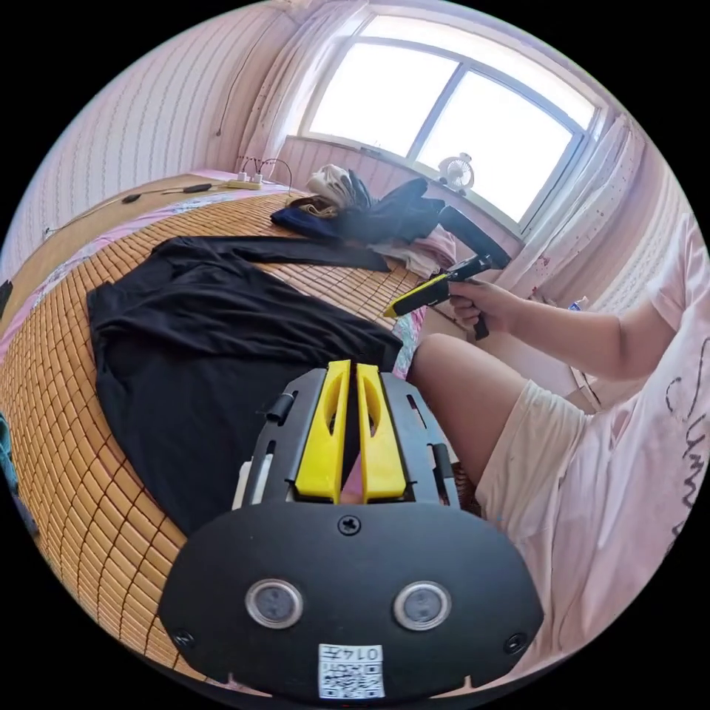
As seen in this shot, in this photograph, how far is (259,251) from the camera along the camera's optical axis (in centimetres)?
45.9

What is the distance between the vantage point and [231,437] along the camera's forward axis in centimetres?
22.2

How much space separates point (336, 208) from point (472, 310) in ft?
2.254

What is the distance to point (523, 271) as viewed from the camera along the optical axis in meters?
1.193

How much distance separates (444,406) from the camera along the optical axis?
414 millimetres

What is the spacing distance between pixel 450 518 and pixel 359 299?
49.3cm

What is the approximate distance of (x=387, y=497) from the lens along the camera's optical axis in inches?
2.39

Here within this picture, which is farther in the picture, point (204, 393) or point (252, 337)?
point (252, 337)

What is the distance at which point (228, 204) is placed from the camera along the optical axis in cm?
64.1

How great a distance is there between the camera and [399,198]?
0.603 meters

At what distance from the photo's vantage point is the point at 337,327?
1.282ft

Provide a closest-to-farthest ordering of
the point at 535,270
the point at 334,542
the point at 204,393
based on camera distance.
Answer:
1. the point at 334,542
2. the point at 204,393
3. the point at 535,270

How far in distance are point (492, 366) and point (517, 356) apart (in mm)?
1174

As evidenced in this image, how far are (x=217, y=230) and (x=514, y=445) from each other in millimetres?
928

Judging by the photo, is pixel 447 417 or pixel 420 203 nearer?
pixel 447 417

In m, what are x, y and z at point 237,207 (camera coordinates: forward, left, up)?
(0.636, 0.504, 0.638)

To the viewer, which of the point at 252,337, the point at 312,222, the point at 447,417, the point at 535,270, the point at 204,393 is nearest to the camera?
the point at 204,393

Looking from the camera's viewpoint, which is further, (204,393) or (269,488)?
(204,393)

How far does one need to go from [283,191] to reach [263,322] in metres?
1.173

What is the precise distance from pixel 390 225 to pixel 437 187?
116.0cm

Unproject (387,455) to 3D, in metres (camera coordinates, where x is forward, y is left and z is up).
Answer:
(0.072, -0.010, -0.034)

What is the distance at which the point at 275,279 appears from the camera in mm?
400

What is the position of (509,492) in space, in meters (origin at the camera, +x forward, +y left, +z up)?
(0.240, -0.237, -0.206)
